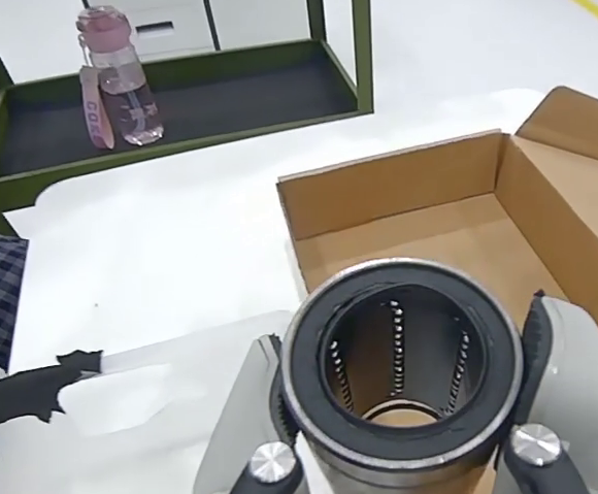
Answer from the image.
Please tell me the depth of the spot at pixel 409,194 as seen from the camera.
Approximately 468 mm.
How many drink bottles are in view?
There is one drink bottle in view.
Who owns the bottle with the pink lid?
The photo doesn't show who owns the bottle, so I can't tell.
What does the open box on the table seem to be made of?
Brown cardboard
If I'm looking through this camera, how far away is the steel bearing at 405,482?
It's about 93 mm away.
